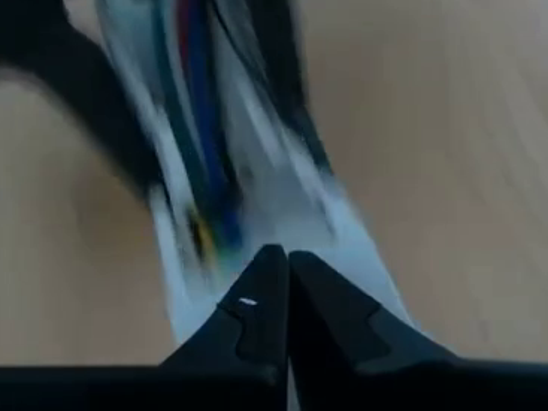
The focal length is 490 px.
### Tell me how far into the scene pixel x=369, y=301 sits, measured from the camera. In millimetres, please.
I'd estimate 78 mm.

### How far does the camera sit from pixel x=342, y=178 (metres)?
0.140 m.

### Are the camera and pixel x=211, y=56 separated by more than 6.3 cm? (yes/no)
Yes.

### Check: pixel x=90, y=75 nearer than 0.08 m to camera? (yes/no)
No.

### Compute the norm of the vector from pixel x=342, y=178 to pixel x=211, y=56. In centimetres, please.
Best guess: 5.0 cm.

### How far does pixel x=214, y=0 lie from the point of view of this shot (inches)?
5.1 in, roughly.

